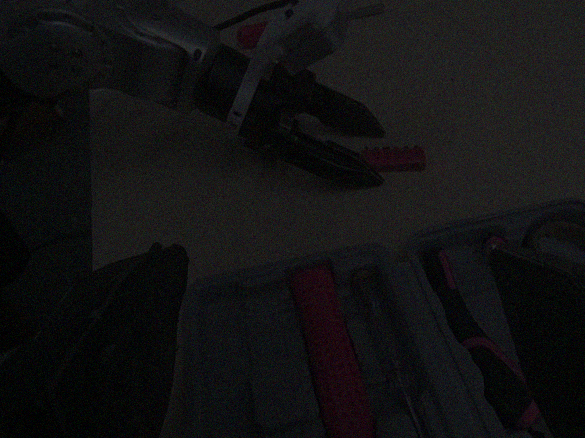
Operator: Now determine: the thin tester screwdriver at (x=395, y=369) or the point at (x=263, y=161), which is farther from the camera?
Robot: point at (x=263, y=161)
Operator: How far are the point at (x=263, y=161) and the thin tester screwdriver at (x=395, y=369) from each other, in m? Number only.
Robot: 0.191
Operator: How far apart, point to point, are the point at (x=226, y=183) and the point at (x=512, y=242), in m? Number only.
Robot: 0.200
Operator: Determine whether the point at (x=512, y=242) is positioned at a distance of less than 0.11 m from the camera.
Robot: No.
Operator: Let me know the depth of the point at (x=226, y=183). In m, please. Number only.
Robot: 0.330
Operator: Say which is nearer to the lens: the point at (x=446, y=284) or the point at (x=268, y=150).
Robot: point at (x=446, y=284)
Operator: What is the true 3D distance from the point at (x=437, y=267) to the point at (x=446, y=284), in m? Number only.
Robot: 0.012
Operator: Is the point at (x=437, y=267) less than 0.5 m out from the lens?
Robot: Yes.
